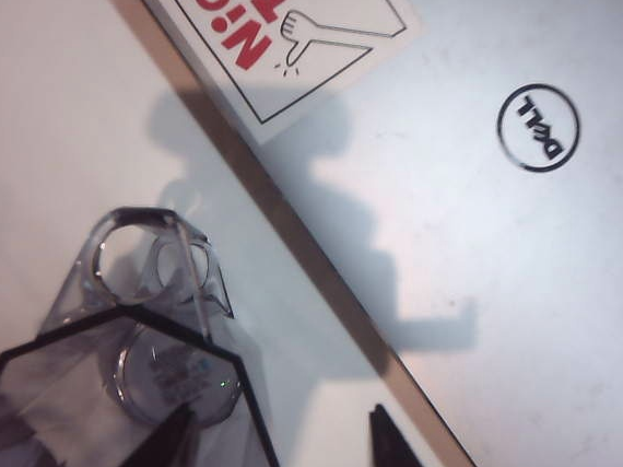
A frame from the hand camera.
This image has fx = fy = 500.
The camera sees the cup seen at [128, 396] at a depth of 9.0 in.
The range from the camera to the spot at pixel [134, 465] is 3.2 in.
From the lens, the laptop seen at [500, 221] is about 8.7 in away.
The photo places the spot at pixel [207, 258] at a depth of 8.9 in.
